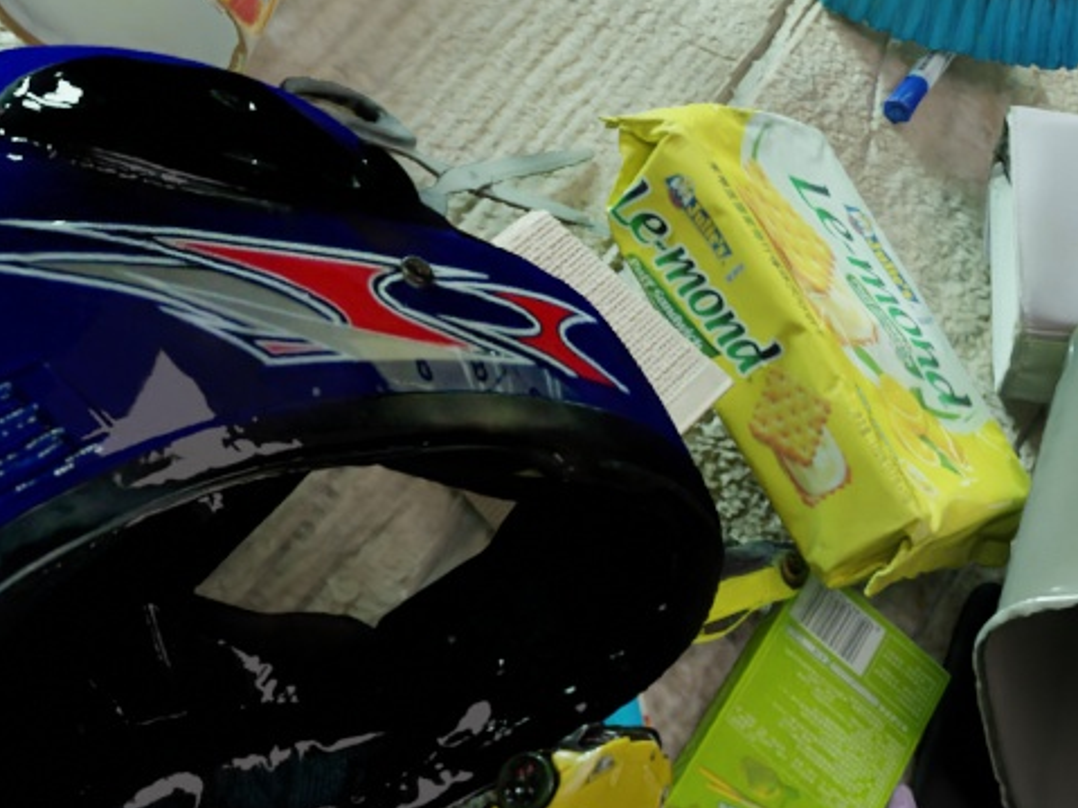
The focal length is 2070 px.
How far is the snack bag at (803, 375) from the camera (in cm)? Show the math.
Edge pixels: (673, 106), (949, 567)
Physical span ≈ 24.0 cm
Apparent span = √((949 - 673)² + (567 - 106)²) = 537 px
Depth = focal length · physical span / apparent span = 2070 · 24.0 / 537 = 92.5 cm
